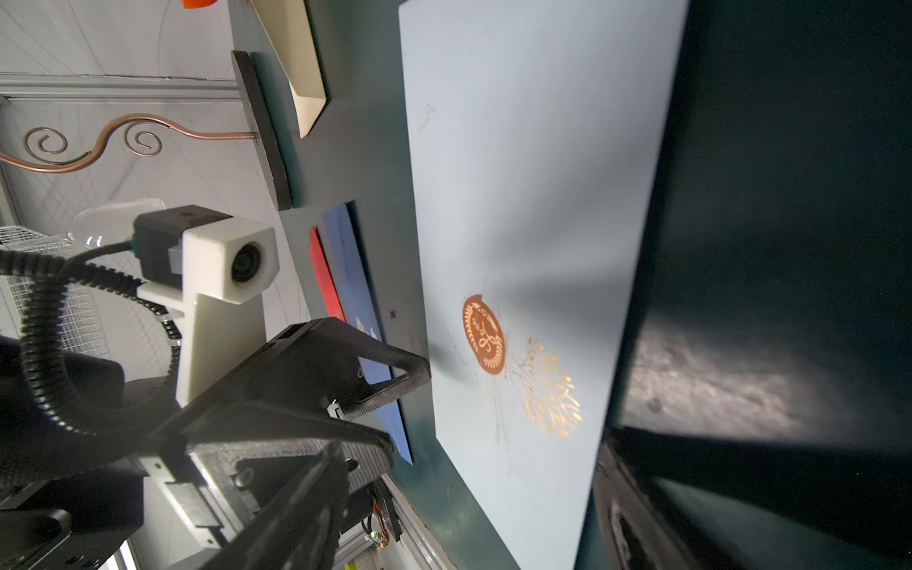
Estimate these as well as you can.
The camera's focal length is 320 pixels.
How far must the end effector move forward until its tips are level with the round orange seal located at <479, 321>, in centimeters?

4.9cm

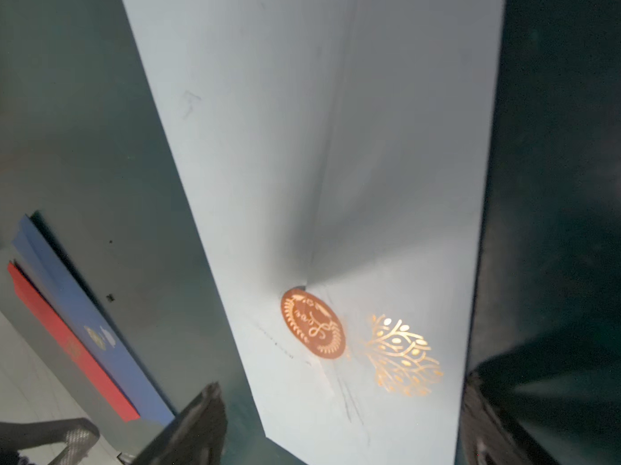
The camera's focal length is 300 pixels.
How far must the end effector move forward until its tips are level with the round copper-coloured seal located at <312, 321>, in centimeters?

2.8cm

